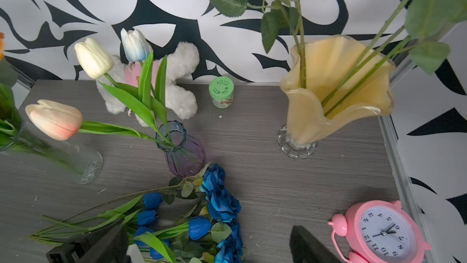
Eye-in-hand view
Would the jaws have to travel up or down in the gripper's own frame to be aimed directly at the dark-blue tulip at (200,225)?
Down.
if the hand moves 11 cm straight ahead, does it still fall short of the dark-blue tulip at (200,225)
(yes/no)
Yes.
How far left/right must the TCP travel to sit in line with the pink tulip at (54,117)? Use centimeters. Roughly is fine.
Left: 17 cm.
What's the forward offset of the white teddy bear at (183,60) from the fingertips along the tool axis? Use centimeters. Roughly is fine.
42 cm.
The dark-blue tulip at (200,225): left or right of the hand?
Left.
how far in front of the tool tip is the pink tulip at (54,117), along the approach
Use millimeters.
115 mm.
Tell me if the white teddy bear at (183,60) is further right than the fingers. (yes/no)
No.
